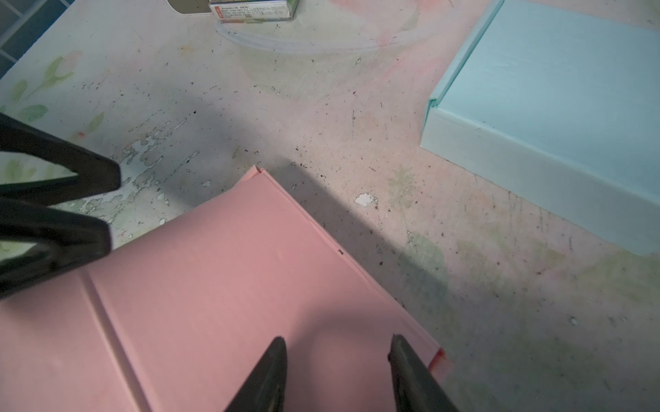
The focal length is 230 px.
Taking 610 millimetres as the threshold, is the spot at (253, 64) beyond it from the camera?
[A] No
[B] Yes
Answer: A
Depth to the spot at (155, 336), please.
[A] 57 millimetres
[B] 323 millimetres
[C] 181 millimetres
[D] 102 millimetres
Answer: D
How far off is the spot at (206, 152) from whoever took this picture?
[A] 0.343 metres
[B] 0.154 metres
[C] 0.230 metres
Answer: C
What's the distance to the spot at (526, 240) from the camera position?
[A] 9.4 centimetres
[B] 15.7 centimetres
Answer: B
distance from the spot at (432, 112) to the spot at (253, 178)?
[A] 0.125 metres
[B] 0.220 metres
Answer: A
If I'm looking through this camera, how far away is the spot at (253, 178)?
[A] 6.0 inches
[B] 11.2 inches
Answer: A
